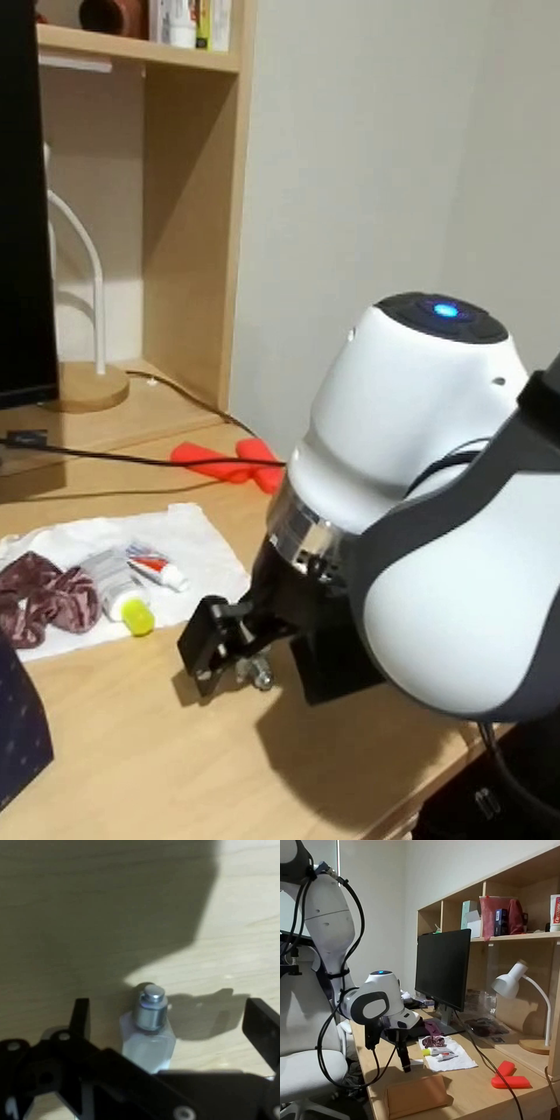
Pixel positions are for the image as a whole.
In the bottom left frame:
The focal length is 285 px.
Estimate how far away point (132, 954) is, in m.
0.15
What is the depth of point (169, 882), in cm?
13.1
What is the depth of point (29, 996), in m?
0.16
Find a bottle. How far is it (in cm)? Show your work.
Pixel: (150, 1034)
Opposite edges: (121, 1030), (171, 1027)
Size in the image = √((171 − 121)² + (1030 − 1027)²) = 50 px
True size ≈ 2.9 cm
Distance from the camera = focal length × true size / size in the image = 285 × 2.9 / 50 = 16.5 cm
